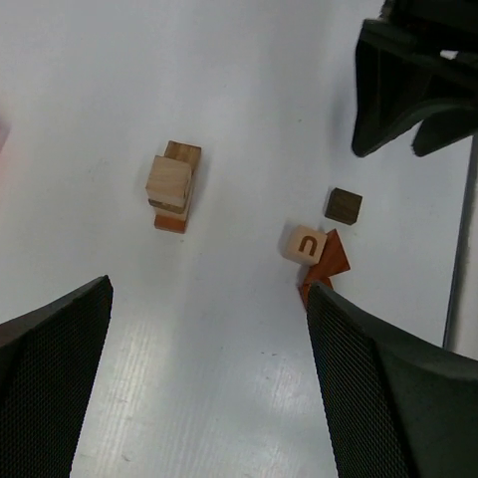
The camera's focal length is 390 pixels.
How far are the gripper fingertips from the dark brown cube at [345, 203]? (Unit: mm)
285 mm.
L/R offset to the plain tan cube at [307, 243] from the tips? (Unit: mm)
84 mm to the right.
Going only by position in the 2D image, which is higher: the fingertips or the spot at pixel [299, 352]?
The fingertips.
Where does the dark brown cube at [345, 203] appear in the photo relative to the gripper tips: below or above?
Above.
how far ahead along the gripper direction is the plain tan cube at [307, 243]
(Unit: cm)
15.4 cm.
